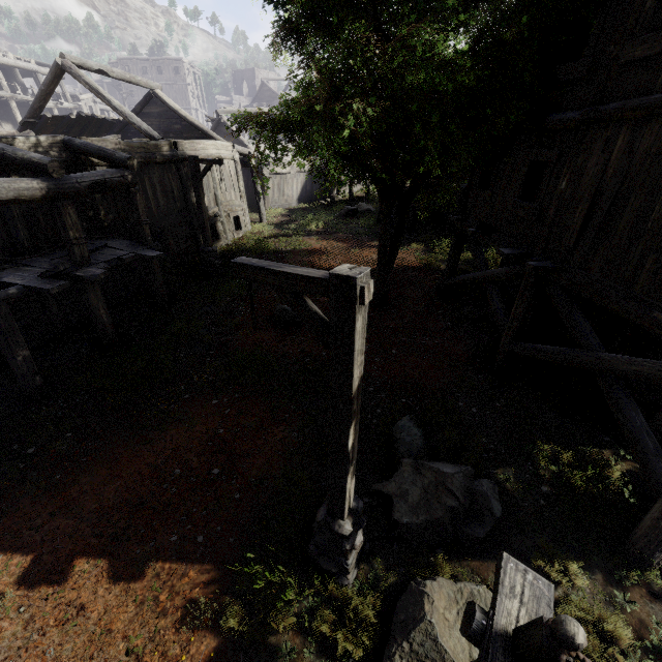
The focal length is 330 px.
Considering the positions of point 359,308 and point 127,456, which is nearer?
point 359,308

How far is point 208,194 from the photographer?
667 inches

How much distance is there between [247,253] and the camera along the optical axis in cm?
1731

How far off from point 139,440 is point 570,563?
8.37 meters

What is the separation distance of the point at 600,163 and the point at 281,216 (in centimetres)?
2036

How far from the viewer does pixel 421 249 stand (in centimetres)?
1773

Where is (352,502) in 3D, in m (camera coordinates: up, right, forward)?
(-2.46, 0.30, 4.75)

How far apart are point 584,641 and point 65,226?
1189 cm

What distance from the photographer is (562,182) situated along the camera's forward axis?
6918mm

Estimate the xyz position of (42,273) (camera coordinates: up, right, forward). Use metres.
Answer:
(1.38, -6.91, 7.94)

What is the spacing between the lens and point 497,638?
9.24ft

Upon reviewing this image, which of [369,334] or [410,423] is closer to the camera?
[410,423]

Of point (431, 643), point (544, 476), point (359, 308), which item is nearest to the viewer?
point (359, 308)

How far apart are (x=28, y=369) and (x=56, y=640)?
6072 mm

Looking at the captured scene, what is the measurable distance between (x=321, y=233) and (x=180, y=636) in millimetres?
19198

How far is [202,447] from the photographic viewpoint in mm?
7242

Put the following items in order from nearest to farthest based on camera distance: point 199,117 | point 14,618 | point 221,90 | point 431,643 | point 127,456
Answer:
1. point 431,643
2. point 14,618
3. point 127,456
4. point 199,117
5. point 221,90

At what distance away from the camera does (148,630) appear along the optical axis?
4633mm

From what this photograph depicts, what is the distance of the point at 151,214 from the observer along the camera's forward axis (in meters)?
13.8

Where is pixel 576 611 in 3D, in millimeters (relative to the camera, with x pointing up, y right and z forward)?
(-3888, 3401, 4582)

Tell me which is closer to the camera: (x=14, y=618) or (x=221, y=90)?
(x=14, y=618)

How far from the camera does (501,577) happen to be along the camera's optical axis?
10.6 ft

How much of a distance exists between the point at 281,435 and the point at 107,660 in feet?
13.6
